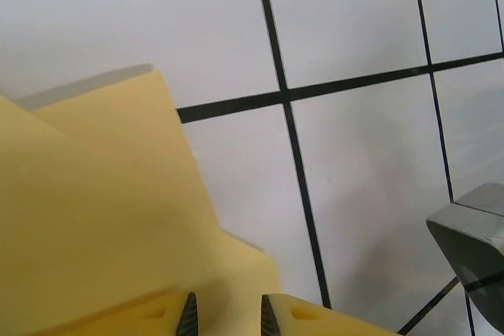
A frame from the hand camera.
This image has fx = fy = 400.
On which side, left or right, of the fingers is the silvery block near (495, 245)?
=> Right
In the gripper frame, how far must I translate up or down so I'm aligned with the silvery block near (495, 245)? Answer in inches.
=> Up 0.6 inches
